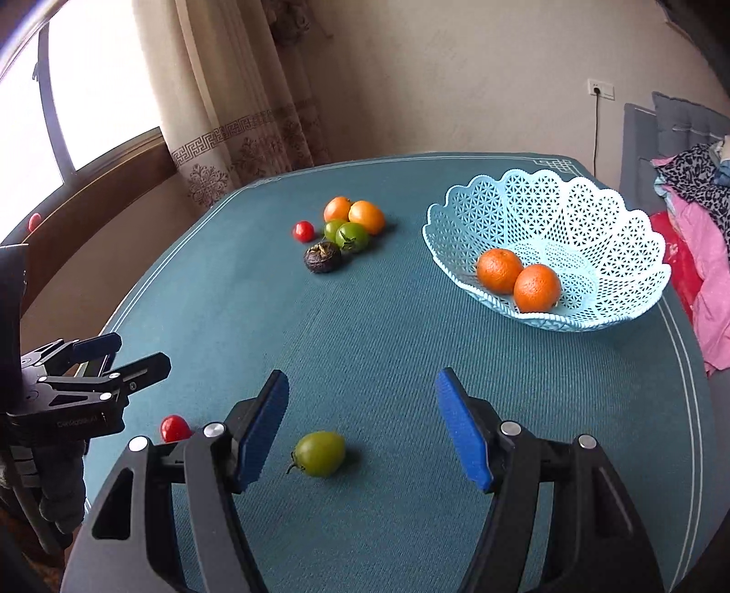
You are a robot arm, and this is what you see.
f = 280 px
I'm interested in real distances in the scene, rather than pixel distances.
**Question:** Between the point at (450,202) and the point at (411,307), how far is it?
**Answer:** 111mm.

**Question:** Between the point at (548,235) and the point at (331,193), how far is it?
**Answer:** 338mm.

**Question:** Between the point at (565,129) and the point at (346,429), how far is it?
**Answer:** 1624mm.

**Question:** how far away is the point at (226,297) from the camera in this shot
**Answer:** 301mm.

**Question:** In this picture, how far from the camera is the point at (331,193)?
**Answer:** 444mm.

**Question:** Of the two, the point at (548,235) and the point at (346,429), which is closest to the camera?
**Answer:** The point at (346,429).

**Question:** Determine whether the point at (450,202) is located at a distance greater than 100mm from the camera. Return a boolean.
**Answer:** True

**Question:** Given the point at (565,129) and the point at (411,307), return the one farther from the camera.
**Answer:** The point at (565,129).

